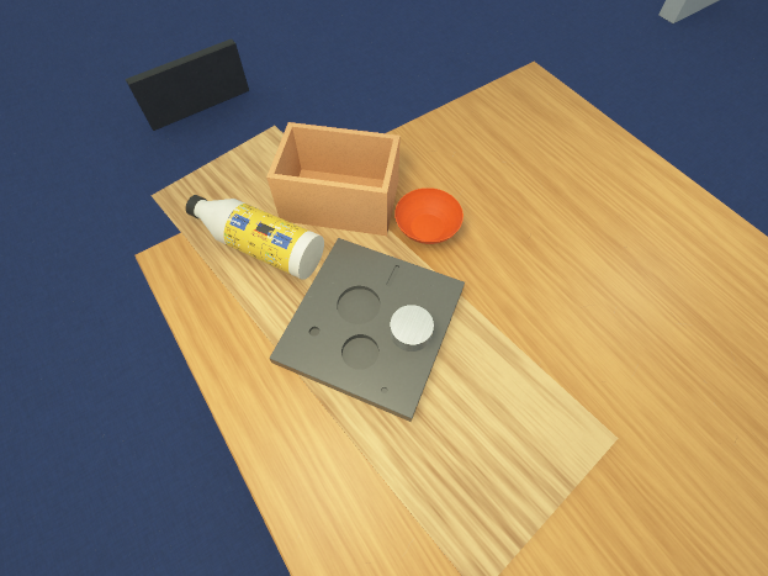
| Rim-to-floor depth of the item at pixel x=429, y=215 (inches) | 1 inch |
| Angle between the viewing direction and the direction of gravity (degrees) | 29° |
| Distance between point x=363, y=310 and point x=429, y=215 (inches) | 7 inches |
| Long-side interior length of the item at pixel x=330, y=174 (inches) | 6 inches |
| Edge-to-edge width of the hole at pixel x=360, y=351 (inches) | 2 inches |
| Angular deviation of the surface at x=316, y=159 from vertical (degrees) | 0° |
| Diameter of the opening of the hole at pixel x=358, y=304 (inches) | 2 inches |
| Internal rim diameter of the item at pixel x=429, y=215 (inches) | 4 inches |
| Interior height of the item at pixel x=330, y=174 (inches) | 3 inches |
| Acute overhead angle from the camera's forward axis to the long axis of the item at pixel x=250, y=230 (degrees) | 63° |
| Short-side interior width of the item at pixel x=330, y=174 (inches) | 3 inches |
